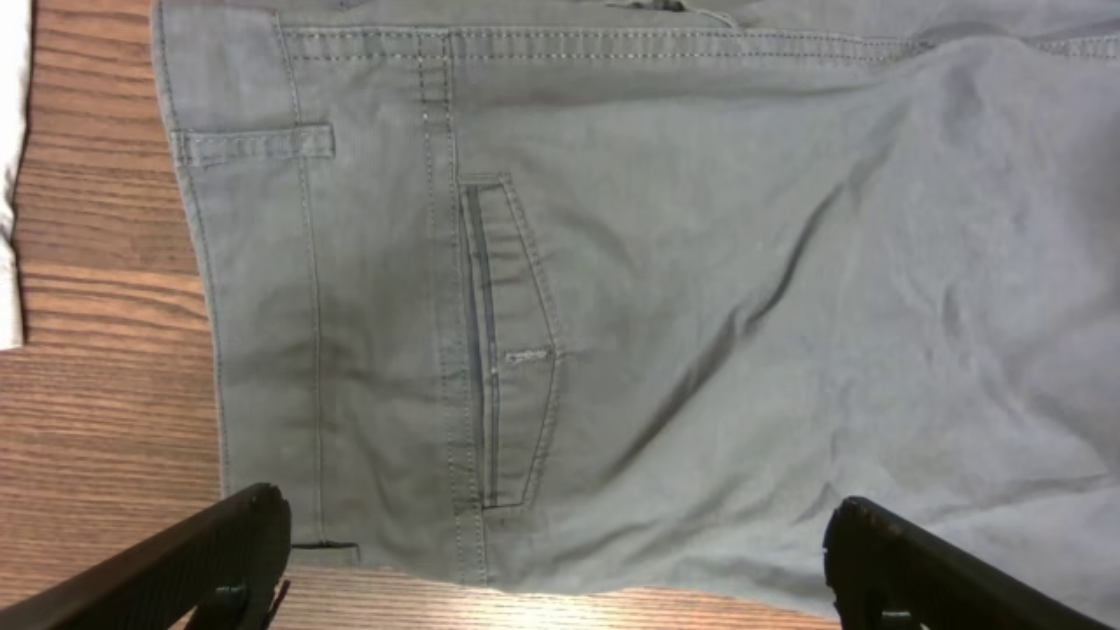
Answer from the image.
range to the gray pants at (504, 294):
24.4 centimetres
